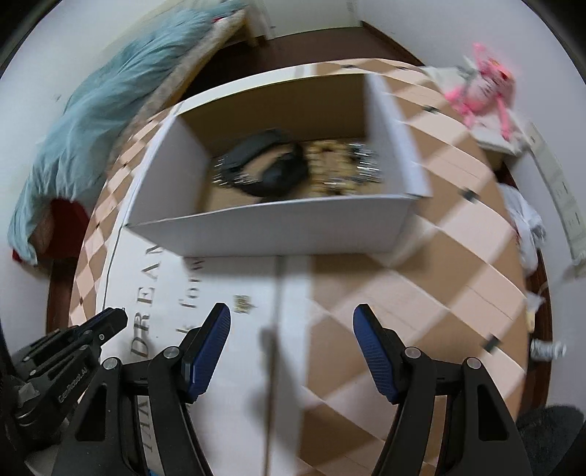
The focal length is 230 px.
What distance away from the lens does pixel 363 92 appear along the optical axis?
0.458 feet

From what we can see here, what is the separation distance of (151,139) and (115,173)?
0.094m

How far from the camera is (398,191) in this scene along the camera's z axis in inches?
4.51

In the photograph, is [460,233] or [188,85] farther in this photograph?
[188,85]

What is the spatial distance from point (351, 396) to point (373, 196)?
0.393ft

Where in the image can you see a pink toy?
(483, 88)

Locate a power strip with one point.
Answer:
(560, 205)

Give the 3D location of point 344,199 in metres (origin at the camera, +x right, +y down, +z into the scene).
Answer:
(0.022, -0.020, 0.089)

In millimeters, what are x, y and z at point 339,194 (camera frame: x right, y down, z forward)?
(37, -42, 168)

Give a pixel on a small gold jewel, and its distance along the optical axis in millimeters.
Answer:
(243, 304), 159 millimeters

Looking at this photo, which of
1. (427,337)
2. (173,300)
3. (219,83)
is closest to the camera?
(427,337)

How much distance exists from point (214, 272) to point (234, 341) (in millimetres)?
57

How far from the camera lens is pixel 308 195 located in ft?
0.572

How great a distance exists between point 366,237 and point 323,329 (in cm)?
6.4

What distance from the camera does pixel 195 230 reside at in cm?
12.5

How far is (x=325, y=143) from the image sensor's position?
18.4cm

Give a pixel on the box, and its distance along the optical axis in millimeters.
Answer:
(278, 231), 124 millimeters

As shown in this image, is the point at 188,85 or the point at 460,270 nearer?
the point at 460,270

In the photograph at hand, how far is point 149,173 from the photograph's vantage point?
143mm

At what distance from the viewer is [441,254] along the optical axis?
0.135 meters

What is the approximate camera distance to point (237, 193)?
0.195 m

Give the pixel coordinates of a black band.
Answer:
[271, 168]
